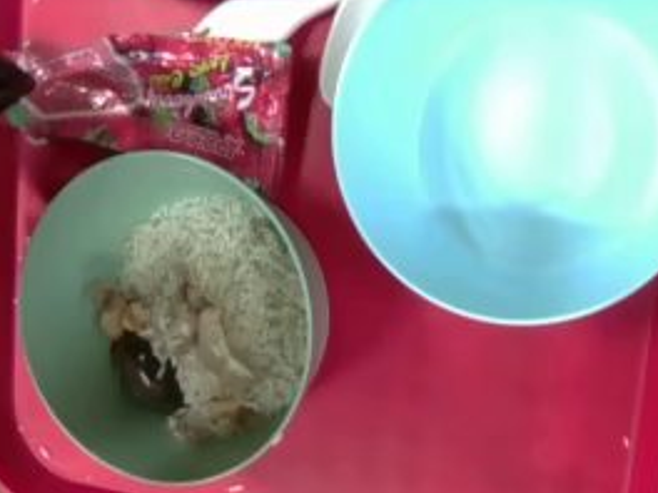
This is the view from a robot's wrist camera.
**Estimate the distance between the camera and the spot at [31, 26]. No need to be exact.**
about 364 mm

**Estimate the distance between the camera and the spot at [395, 247]. No need to be exact.**
about 266 mm

**Estimate the distance between the camera and the spot at [357, 158]. No need to be exact.**
about 270 mm

